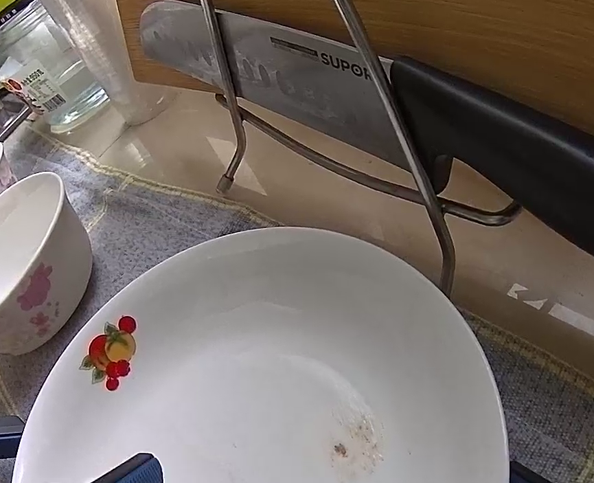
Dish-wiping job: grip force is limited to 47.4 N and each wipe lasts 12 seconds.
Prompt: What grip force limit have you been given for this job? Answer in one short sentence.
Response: My grip force is limited to 47.4 N.

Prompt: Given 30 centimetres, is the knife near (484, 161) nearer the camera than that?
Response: Yes.

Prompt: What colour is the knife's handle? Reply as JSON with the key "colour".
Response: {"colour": "black"}

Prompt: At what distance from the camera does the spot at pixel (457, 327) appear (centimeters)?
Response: 14.1

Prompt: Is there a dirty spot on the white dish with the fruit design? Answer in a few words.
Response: Yes, there is.

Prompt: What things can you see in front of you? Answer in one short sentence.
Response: I can see a white plate, a bowl, a knife, a metal rack, a wooden board, a clear container and a grey cloth.

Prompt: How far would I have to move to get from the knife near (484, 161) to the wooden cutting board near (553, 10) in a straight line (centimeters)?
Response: 4.7

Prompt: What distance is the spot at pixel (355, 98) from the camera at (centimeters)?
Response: 16.6

